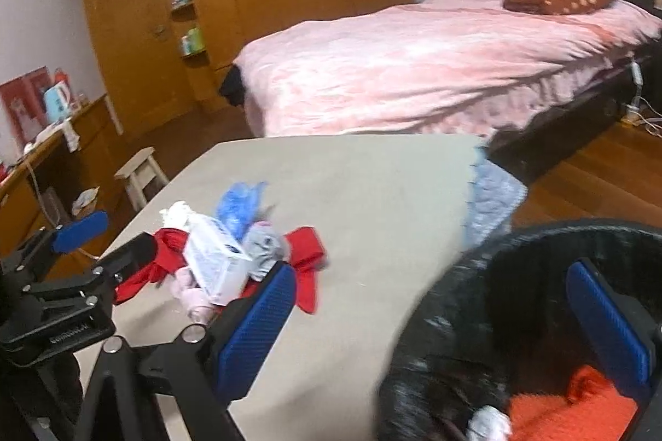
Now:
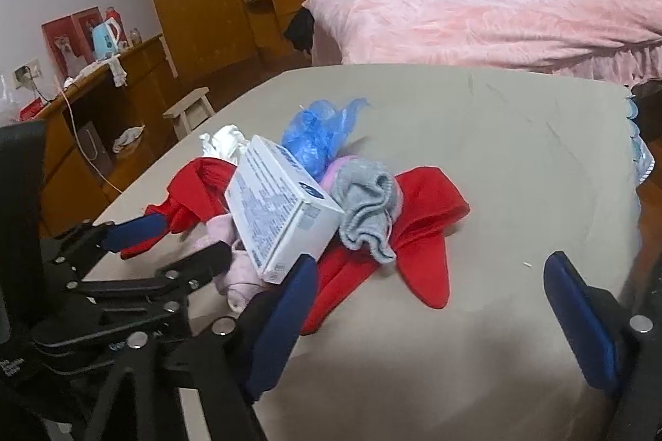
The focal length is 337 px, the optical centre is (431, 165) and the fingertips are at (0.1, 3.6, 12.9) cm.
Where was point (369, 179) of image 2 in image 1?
[261, 240]
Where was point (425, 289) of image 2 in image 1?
[302, 303]
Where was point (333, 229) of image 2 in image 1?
[247, 271]
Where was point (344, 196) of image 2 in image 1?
[251, 250]
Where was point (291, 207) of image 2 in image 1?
[223, 259]
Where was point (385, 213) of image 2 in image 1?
[274, 260]
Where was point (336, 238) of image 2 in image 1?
[249, 276]
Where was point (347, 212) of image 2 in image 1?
[253, 260]
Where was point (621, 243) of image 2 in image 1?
[431, 269]
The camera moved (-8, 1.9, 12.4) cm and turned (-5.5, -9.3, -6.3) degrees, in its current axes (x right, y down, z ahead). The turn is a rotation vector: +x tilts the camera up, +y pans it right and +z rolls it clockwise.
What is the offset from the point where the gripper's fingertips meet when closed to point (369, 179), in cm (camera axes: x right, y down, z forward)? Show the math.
Same point in image 1: (261, 240)
Lens distortion: too large to triangulate
Depth ≈ 17.9 cm
Right of the camera = (x - centre x) * depth / focal length = (369 - 431) * 17.9 / 337 = -3.3 cm
Down from the camera = (y - centre y) * depth / focal length = (179 - 165) * 17.9 / 337 = 0.7 cm
Offset = (right, down, depth) - fingertips = (-3.3, 0.7, 17.9) - (0.1, 3.6, 12.9) = (-3.4, -2.9, 5.0) cm
Would closing now pinch that exact spot? no
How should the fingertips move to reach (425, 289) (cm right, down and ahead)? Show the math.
Same point in image 1: (302, 303)
Lens distortion: too large to triangulate
Depth ≈ 17.8 cm
Right of the camera ≈ -0.3 cm
Down from the camera ≈ 6.9 cm
Offset = (right, down, depth) - fingertips = (-0.3, 6.9, 17.8) - (0.1, 3.6, 12.9) = (-0.4, 3.3, 4.9) cm
Would closing now pinch that exact spot? no
